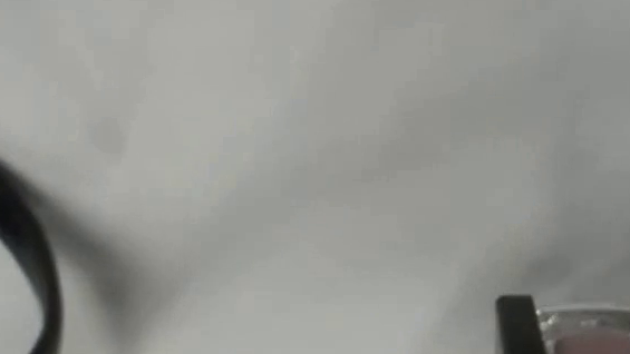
[request] Can you estimate how far the spot at (307,214) is from the spot at (153,325)? (Unit: centimeters)
[reply] Close to 5.6 cm.
[request] Relative to the spot at (398,3), how far back does the spot at (260,258) sit? (Unit: centimeters)
[reply] Around 2.9 cm, I think.
[request] The spot at (13,59) is how far from the camera? (Unit: centimeters)
[reply] Its depth is about 21.7 cm.
[request] So is the spot at (307,214) further from the camera than 28 cm, would you say? (yes/no)
[reply] No.
